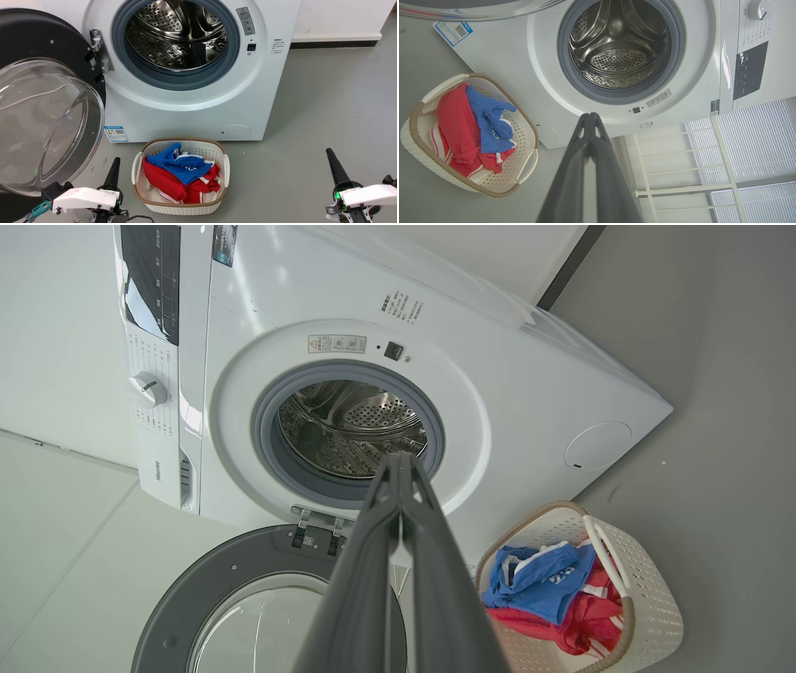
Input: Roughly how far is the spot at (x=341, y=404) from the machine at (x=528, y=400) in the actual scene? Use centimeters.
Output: 48.1 cm
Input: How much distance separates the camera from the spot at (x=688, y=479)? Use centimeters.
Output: 45.9 cm
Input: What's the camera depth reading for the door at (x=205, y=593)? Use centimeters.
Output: 53.6 cm
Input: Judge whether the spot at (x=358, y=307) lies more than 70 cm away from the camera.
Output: no
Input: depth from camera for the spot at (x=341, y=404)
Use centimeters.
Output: 80.0 cm
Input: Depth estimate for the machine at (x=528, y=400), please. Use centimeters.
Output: 46.4 cm
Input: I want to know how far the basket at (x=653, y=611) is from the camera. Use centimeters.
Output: 36.5 cm
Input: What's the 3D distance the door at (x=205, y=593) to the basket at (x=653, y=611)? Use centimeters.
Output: 68.2 cm
